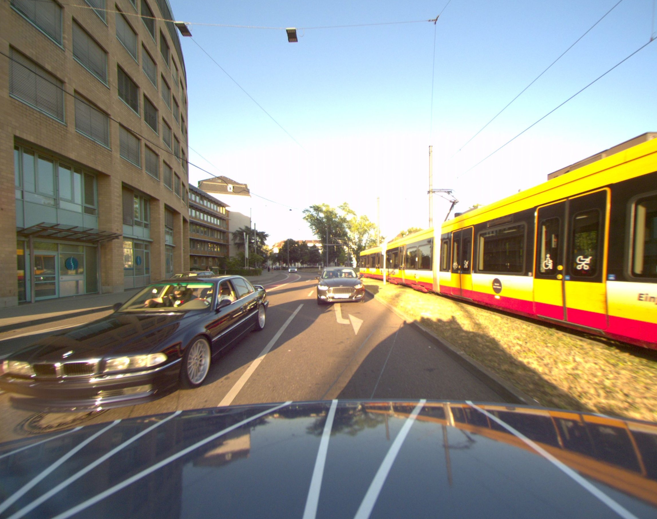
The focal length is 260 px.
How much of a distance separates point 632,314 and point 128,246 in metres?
26.4

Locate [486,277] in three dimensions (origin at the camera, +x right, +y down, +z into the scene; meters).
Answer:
(4.50, 0.53, 7.26)

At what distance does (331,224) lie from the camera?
77066 millimetres

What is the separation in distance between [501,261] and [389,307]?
12.5 feet

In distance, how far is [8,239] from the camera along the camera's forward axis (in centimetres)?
1046

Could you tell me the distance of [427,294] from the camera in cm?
1360

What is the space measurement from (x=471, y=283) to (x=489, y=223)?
1.97m

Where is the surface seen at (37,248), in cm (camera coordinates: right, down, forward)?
(-1402, -50, 1298)

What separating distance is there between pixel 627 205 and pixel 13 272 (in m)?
18.2

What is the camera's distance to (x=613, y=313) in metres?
3.92

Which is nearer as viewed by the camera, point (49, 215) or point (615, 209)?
point (615, 209)

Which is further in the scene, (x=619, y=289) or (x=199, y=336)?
(x=619, y=289)

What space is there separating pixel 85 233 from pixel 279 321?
11.8 m

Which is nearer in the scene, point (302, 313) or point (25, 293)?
point (302, 313)

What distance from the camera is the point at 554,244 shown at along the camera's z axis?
544 cm

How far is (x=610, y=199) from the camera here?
408 cm

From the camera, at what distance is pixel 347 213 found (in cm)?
7865

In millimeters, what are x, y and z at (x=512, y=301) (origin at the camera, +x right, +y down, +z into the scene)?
(4534, 1035, 6247)

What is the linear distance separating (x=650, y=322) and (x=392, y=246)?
16.4 meters

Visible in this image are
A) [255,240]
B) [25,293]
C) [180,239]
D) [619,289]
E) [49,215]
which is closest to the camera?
[619,289]

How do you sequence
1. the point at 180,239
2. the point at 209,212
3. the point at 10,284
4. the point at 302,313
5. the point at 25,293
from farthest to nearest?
the point at 209,212, the point at 180,239, the point at 25,293, the point at 10,284, the point at 302,313

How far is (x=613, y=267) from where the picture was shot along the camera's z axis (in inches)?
155

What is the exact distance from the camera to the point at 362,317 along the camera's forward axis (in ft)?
26.2
